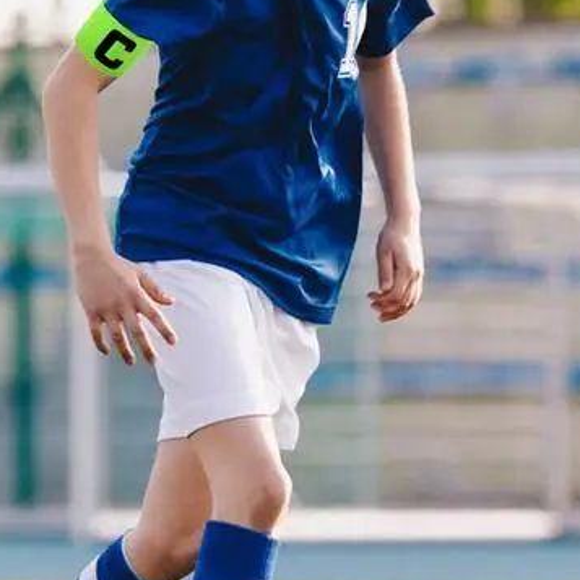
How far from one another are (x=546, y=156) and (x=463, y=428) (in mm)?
3160

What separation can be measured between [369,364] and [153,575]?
75.9 ft

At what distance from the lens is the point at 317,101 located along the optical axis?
23.6ft

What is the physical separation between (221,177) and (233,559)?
56 centimetres

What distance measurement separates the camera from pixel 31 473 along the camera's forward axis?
28.1 metres

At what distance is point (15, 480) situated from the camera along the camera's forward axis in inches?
1109

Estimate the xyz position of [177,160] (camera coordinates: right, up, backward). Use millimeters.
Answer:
(-154, 178, -7131)

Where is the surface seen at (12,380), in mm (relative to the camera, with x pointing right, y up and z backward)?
(-1536, -503, -28762)

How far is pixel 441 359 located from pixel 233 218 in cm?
2320

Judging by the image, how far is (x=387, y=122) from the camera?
773 centimetres

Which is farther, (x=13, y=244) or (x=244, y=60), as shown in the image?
(x=13, y=244)

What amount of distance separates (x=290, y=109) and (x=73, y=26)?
21.7 m

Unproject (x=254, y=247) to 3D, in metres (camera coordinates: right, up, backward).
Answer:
(-0.05, 0.06, -7.07)

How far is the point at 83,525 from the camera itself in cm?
2622

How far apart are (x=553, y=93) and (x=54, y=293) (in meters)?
3.42

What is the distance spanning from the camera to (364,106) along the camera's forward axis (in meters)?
7.79

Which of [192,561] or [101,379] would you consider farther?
[101,379]

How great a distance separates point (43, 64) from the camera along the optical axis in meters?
28.8

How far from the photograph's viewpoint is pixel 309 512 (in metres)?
29.5

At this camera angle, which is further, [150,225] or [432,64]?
[432,64]

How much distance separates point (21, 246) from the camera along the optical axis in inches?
1126
